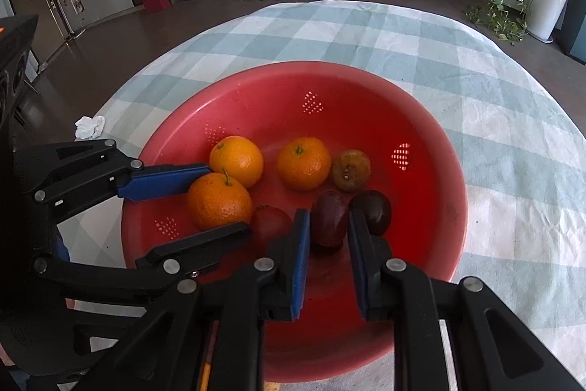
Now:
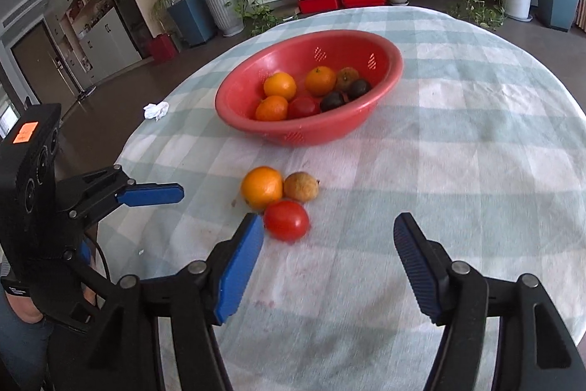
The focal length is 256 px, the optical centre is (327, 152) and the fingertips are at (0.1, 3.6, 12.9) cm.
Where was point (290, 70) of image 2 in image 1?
[260, 124]
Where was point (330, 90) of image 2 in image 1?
[320, 185]
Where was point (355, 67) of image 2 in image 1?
[367, 154]
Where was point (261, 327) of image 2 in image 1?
out of view
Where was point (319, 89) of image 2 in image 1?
[300, 182]
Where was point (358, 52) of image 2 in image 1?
[377, 123]
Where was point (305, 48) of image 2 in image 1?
[289, 88]
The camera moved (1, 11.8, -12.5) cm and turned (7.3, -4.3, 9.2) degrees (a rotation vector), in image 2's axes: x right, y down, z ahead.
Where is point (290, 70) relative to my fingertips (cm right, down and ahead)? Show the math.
Match in image 1: (260, 124)
Lens distortion: small
Corrected for the turn = (260, 124) rotated by (-7.3, 4.3, -9.2) degrees = (279, 166)
Disparity in y = 166 - 70 = 96 px
Pixels from centre = 166 - 152 = 14 px
Depth = (focal length * move down - pixels from centre * move ahead) / disparity = (256 * 11.8 - 14 * (-12.5)) / 96 = (3020.8 - (-175)) / 96 = 3195.8 / 96 = 33.3 cm
Right of the camera: about -5.0 cm
Down from the camera: about -11.1 cm
Offset = (right, down, depth) - fingertips = (-5.0, -11.1, 33.3) - (0.1, 3.6, 12.9) = (-5.1, -14.7, 20.4) cm
Between the fingers? no
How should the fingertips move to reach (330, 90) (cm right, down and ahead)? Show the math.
Match in image 1: (320, 185)
Lens distortion: small
Corrected for the turn = (320, 185) rotated by (-7.3, 4.3, -9.2) degrees = (347, 218)
Disparity in y = 218 - 90 = 128 px
Pixels from centre = 218 - 152 = 66 px
Depth = (focal length * move down - pixels from centre * move ahead) / disparity = (256 * 11.8 - 66 * (-12.5)) / 128 = (3020.8 - (-825)) / 128 = 3845.8 / 128 = 30.0 cm
Right of the camera = (x - centre x) * depth / focal length = (330 - 327) * 30.0 / 256 = 0.4 cm
Down from the camera = (y - centre y) * depth / focal length = (90 - 152) * 30.0 / 256 = -7.3 cm
Offset = (right, down, depth) - fingertips = (0.4, -7.3, 30.0) - (0.1, 3.6, 12.9) = (0.3, -10.9, 17.1) cm
Between the fingers? no
